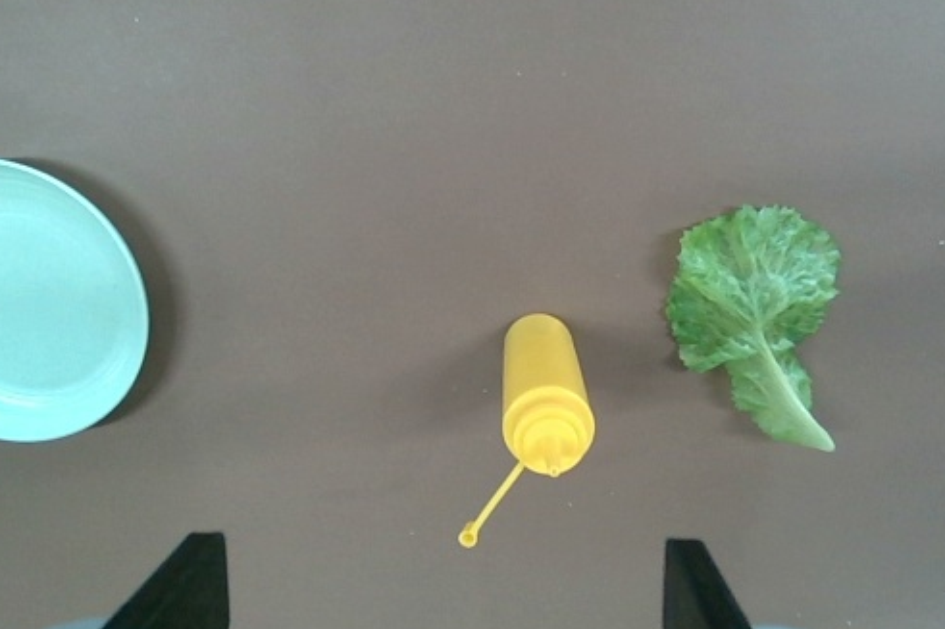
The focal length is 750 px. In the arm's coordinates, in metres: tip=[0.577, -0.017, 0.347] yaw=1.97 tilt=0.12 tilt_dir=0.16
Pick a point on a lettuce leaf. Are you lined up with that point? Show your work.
Lettuce leaf: pixel (755, 310)
Going straight down, the gripper lands at: (494, 252)
Offset right in the image ≈ 0.172 m
Offset up in the image ≈ -0.036 m
Image right, in the arm's axes = (cos(yaw), sin(yaw)) = (cos(1.97), sin(1.97)) = (-0.389, 0.921)
Image up, in the arm's axes = (-sin(yaw), cos(yaw)) = (-0.921, -0.389)
Move = offset right · image right + offset up · image up = 0.172 · (-0.389, 0.921) + (-0.036) · (-0.921, -0.389) = (-0.034, 0.172) m
New position = tip + move = (0.577, -0.017) + (-0.034, 0.172) = (0.543, 0.155) m
Length of the move = √((-0.034)² + 0.172²) = 0.175 m
Lined up (within 0.02 m)? 0.175 ≥ 0.02, so no
